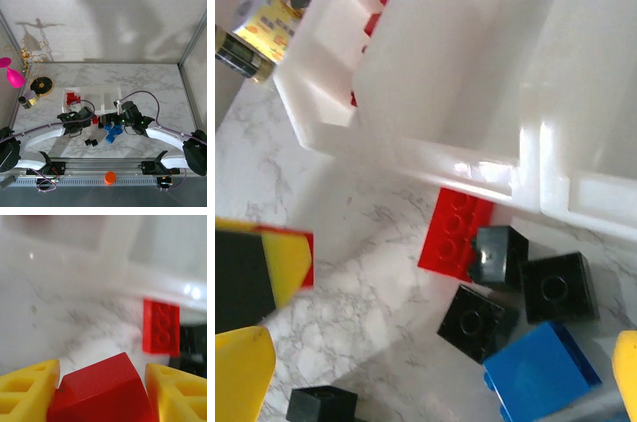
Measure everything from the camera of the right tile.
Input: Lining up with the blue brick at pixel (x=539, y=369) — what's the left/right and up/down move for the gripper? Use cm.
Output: right 4.2, then down 5.5
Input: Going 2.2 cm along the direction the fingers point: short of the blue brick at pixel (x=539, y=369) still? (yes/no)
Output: Yes.
